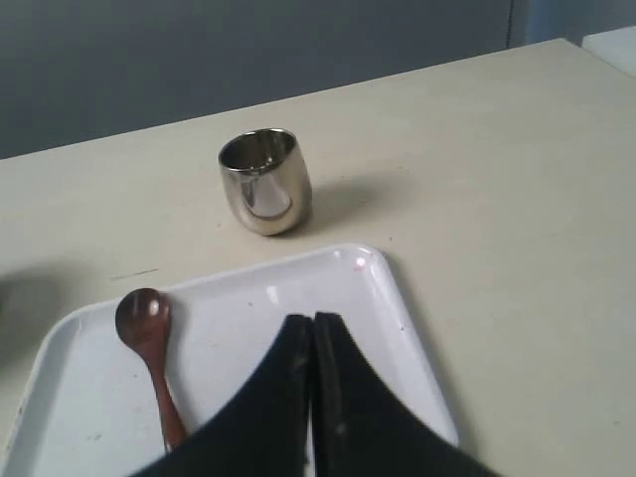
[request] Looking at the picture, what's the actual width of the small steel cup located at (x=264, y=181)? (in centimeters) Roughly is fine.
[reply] 7
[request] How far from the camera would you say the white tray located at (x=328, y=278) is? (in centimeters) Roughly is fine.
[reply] 37
